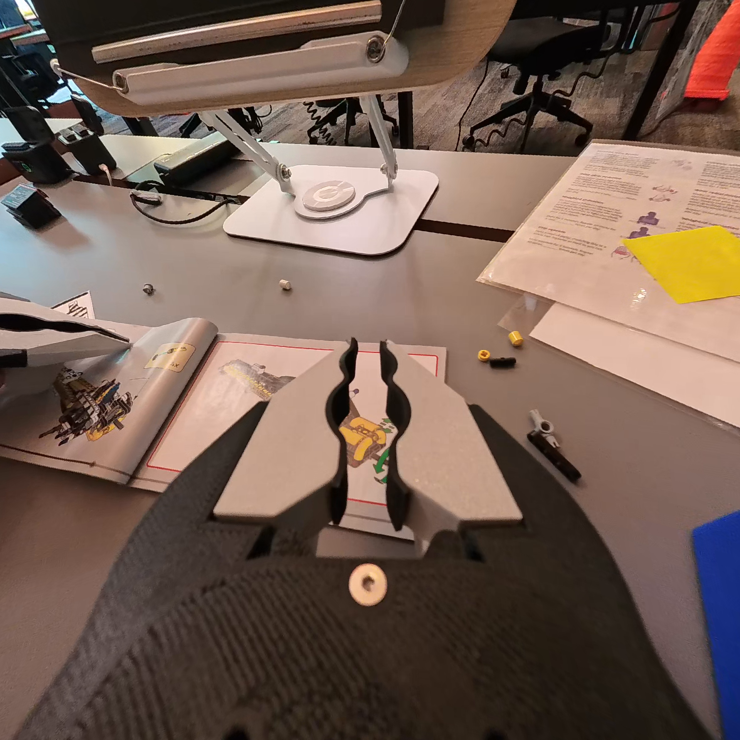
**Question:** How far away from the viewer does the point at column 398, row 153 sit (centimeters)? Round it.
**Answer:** Roughly 42 centimeters.

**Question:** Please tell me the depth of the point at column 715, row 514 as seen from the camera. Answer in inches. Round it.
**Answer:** Roughly 6 inches.

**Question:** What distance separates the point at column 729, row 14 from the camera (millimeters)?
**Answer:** Roughly 1607 millimeters.

